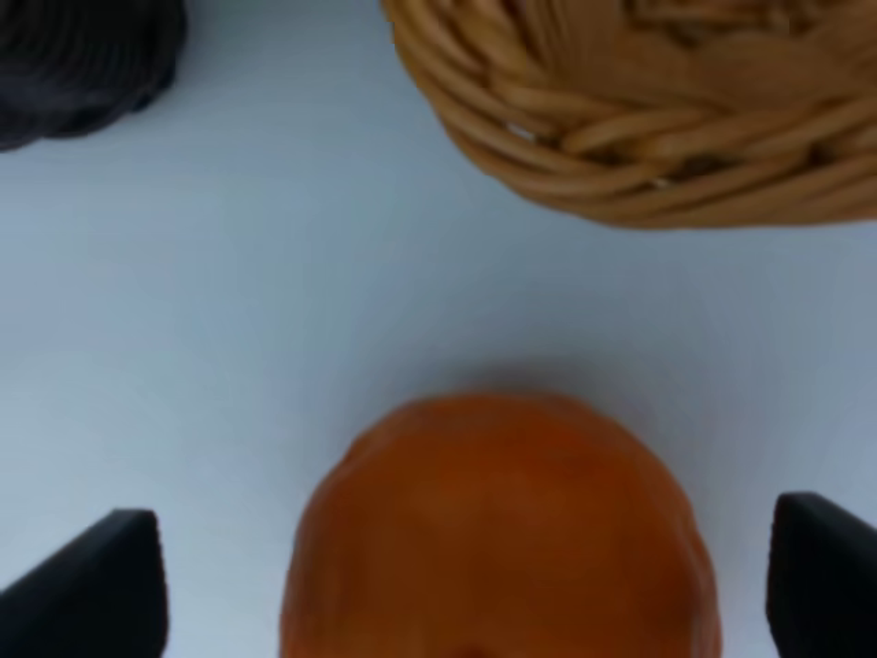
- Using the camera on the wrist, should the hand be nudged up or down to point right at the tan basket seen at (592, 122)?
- Up.
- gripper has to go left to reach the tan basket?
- Nope.
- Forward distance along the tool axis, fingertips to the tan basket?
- 18 millimeters.
